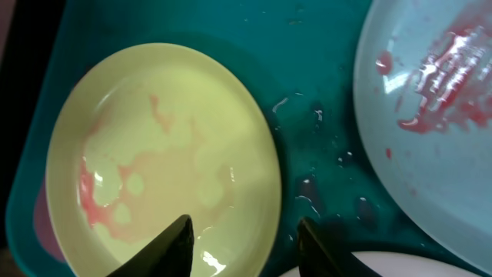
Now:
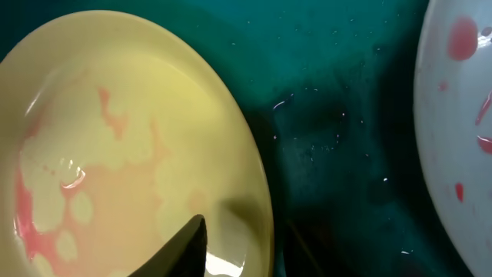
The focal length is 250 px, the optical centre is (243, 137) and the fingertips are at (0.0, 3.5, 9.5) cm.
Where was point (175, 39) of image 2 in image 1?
[214, 62]
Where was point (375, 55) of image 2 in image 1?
[339, 72]
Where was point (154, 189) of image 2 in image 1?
[194, 169]
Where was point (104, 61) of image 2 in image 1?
[153, 75]
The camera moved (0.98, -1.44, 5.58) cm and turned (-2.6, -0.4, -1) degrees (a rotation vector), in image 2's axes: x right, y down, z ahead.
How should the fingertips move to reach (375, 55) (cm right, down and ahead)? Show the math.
In image 1: (339, 72)
Lens distortion: small
With the camera's turn undone = (339, 72) rotated by (2.6, 0.4, 1) degrees = (343, 61)
Disparity in x = 343 - 375 = -32 px
Pixels from centre = 343 - 243 = 100 px
Depth = (focal length · move right - pixels from centre · move ahead) / disparity = (250 · 0.98 - 100 · 5.58) / (-32) = (245 - 558) / (-32) = -313 / (-32) = 9.8 cm
Right of the camera = (x - centre x) · depth / focal length = (375 - 243) · 9.8 / 250 = 5.2 cm
Down from the camera = (y - centre y) · depth / focal length = (55 - 137) · 9.8 / 250 = -3.2 cm
From the fingertips = (right, down, depth) - fingertips = (5.2, -3.2, 9.8) - (0.0, 3.5, 9.5) = (5.2, -6.7, 0.3) cm
Between the fingers? no
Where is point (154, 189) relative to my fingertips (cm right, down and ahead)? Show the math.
In image 1: (194, 169)
Lens distortion: small
With the camera's turn undone = (194, 169) rotated by (2.6, 0.4, 1) degrees = (196, 157)
Disparity in x = 196 - 154 = 42 px
Pixels from centre = 196 - 243 = -47 px
Depth = (focal length · move right - pixels from centre · move ahead) / disparity = (250 · 0.98 - (-47) · 5.58) / 42 = (245 - (-262.26)) / 42 = 507.26 / 42 = 12.1 cm
Right of the camera = (x - centre x) · depth / focal length = (154 - 243) · 12.1 / 250 = -4.3 cm
Down from the camera = (y - centre y) · depth / focal length = (189 - 137) · 12.1 / 250 = 2.5 cm
From the fingertips = (right, down, depth) - fingertips = (-4.3, 2.5, 12.1) - (0.0, 3.5, 9.5) = (-4.3, -1.0, 2.6) cm
Between the fingers? no
